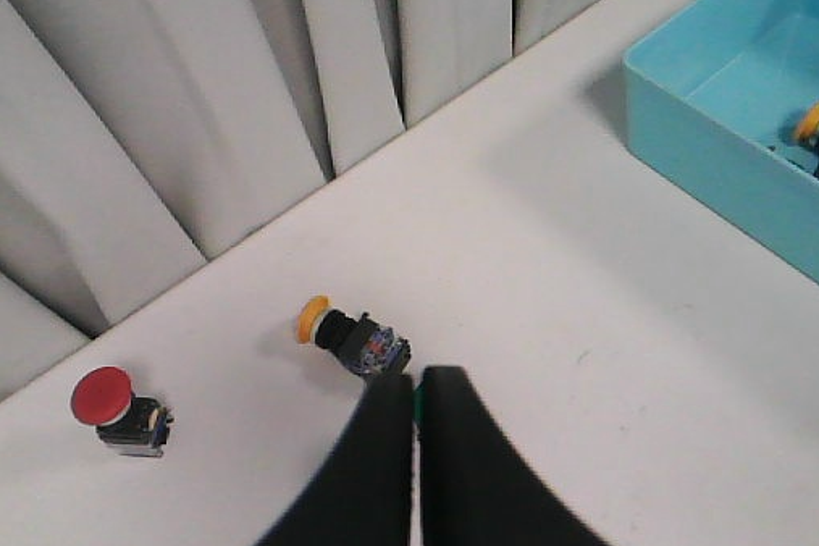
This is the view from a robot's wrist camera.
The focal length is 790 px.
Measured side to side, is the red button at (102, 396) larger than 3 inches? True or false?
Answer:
false
